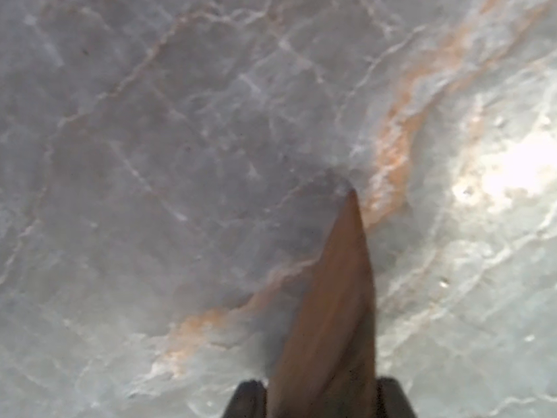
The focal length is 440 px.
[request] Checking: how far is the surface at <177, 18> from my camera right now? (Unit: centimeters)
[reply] 7.8
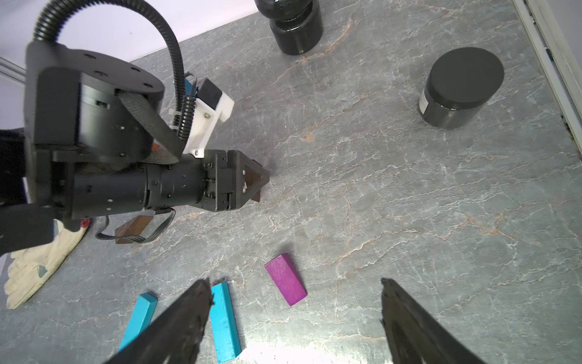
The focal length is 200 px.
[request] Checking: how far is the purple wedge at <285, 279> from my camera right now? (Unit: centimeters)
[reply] 27.7
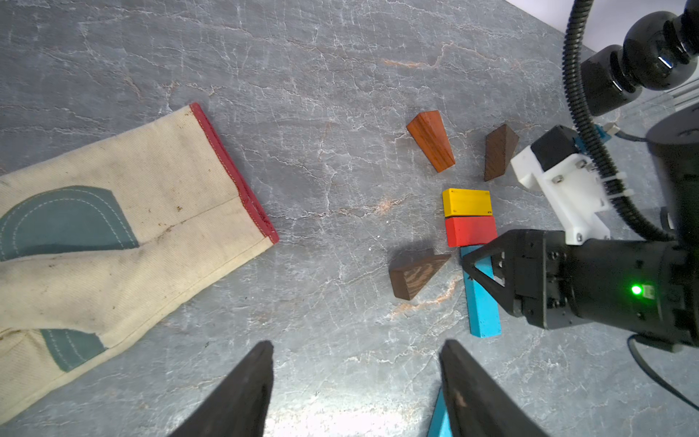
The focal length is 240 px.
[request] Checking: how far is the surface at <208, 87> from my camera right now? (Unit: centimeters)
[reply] 22.6
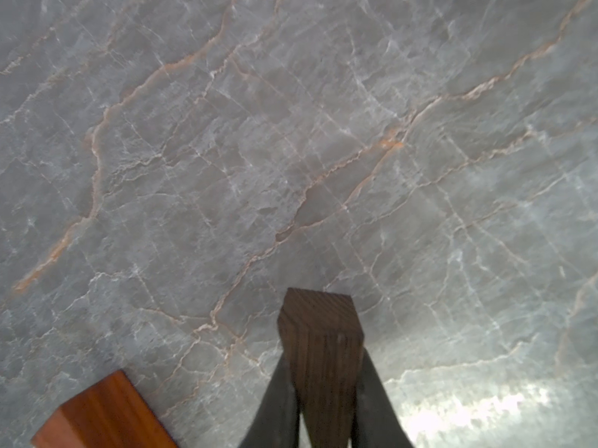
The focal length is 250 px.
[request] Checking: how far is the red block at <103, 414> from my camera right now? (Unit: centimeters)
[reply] 13.2
